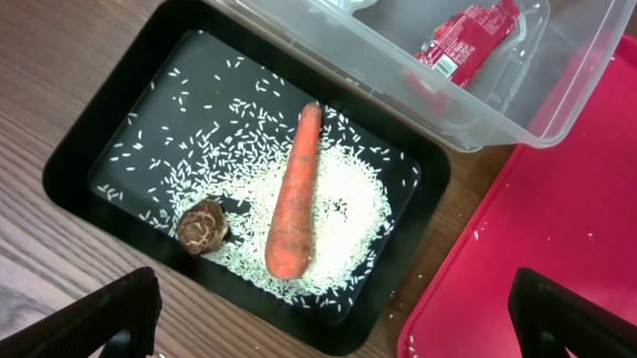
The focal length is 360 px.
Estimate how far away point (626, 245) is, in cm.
36.1
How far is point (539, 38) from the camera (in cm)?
36.5
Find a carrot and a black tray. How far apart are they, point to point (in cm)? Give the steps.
Carrot: at (288, 247), depth ≈ 27.5 cm
Black tray: at (175, 42), depth ≈ 31.0 cm
Gap in the image plane ≈ 19.7 cm
Depth gap = 31.0 - 27.5 = 3.5 cm
Total distance = √(gap in the image plane² + depth gap²) = √(19.7² + 3.5²) = 20.0 cm
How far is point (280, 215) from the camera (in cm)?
28.3
